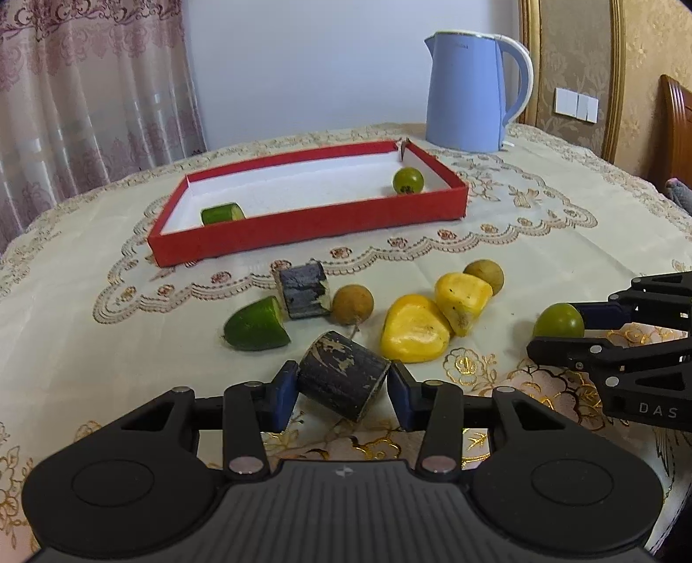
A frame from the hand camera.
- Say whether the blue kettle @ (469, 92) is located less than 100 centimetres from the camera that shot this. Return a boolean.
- True
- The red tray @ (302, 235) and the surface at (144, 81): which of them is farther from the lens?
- The surface at (144, 81).
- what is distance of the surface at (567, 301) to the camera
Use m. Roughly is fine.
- 0.22 metres.
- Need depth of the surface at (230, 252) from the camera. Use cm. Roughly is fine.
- 29 centimetres.
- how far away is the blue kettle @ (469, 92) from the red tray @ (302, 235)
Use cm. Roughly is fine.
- 43 centimetres.
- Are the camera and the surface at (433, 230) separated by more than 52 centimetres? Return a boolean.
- False
